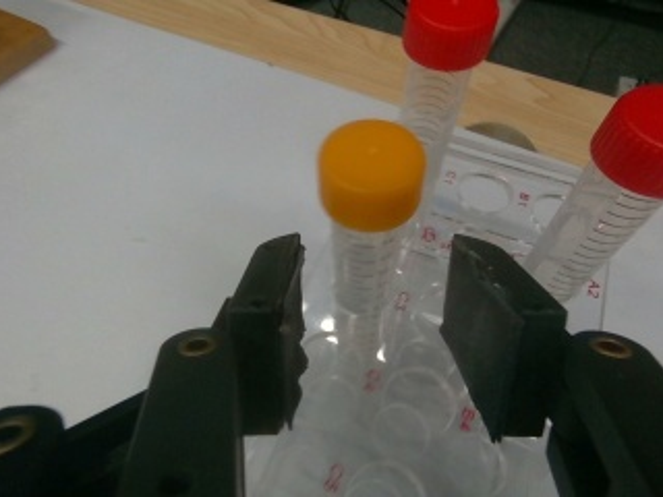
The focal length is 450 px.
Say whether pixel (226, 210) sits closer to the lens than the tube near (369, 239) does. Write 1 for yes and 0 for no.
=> 0
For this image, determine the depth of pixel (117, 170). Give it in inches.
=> approximately 9.7 in
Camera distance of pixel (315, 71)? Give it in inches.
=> approximately 12.7 in
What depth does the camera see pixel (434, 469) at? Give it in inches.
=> approximately 6.2 in
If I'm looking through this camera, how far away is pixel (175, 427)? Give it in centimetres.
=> approximately 5.4 cm
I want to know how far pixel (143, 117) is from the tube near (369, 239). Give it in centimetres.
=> approximately 23.0 cm
